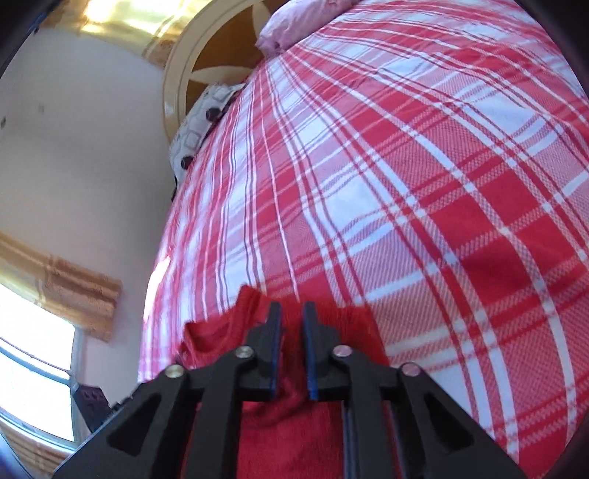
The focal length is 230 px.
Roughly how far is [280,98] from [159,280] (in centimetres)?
61.2

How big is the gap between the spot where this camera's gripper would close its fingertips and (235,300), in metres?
0.14

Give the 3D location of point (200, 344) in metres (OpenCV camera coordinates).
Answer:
(-0.115, 0.122, 0.261)

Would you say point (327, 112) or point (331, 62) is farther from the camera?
point (331, 62)

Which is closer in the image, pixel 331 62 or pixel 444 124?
pixel 444 124

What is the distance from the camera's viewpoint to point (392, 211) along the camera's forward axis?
0.14m

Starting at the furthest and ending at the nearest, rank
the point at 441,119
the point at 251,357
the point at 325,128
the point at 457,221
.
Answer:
the point at 325,128 → the point at 441,119 → the point at 457,221 → the point at 251,357

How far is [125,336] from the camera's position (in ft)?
3.72

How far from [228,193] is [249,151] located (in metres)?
0.10

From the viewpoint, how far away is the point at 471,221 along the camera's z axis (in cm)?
9.9

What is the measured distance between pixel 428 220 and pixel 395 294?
52 millimetres

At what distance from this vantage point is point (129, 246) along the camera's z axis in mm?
1413

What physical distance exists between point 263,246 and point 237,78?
136.2cm

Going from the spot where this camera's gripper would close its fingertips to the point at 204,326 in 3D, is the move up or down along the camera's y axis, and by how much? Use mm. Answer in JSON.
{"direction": "down", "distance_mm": 64}

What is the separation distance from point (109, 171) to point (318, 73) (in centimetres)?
206.0

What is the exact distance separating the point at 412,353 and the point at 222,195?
41.2 centimetres

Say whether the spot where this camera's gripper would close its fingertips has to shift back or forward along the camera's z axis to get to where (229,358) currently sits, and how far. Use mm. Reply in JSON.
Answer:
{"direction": "back", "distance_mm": 56}

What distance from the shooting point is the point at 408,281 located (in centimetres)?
12.3

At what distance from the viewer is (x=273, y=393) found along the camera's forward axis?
0.214 feet

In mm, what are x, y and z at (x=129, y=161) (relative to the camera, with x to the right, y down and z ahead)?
(-1335, -754, 1437)

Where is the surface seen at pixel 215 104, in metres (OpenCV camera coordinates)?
(-0.345, -0.697, 0.870)

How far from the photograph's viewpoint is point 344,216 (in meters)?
0.18

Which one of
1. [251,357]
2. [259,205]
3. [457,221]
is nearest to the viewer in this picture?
[251,357]

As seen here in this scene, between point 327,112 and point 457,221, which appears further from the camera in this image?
point 327,112

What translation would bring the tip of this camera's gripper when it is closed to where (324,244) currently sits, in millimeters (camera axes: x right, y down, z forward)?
(29, -42, 56)

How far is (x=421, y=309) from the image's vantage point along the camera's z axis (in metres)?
0.11

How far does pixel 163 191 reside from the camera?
5.756ft
